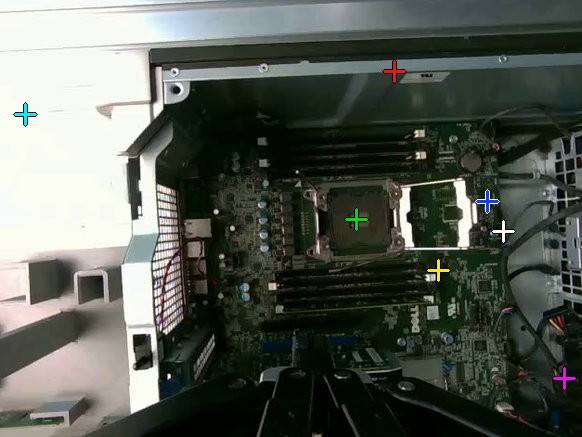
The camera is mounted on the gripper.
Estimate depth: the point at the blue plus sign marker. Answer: 0.36 m from the camera.
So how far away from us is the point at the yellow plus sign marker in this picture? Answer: The point at the yellow plus sign marker sits about 0.36 m away.
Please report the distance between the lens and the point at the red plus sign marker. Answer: Approximately 0.22 m.
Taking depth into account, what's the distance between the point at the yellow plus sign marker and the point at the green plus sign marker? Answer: Just about 0.10 m.
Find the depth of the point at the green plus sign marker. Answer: I'd estimate 0.36 m.
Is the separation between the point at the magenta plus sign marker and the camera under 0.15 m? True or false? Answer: false
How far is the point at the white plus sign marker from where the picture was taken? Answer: I'd say 0.37 m.
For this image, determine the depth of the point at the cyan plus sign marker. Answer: 0.37 m or so.
